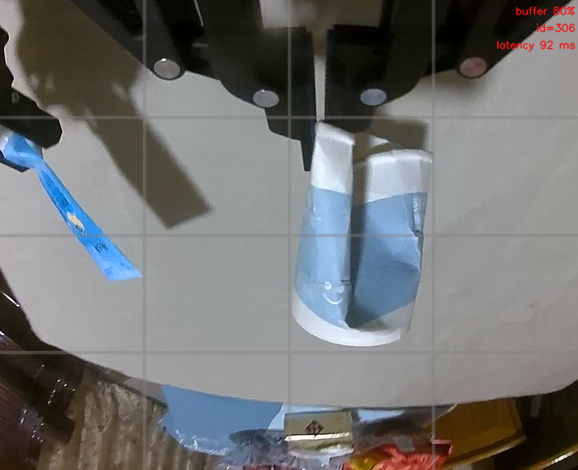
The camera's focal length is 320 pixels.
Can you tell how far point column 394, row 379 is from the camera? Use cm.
Approximately 41.7 centimetres.
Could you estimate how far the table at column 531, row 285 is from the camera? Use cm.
28.5 centimetres or so.
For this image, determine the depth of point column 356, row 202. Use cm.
10.8 centimetres.
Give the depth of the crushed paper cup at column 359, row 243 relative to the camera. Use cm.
The camera is 11.0 centimetres from the crushed paper cup at column 359, row 243.
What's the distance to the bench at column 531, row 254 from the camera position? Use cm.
Somewhere near 25.5 centimetres.
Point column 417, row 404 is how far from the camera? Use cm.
It's roughly 49.2 centimetres from the lens.
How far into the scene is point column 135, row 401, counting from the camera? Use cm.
Point column 135, row 401 sits about 183.1 centimetres away.
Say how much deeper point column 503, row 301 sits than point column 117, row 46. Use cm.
By about 14.0 centimetres.
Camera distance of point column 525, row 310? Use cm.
31.4 centimetres from the camera.
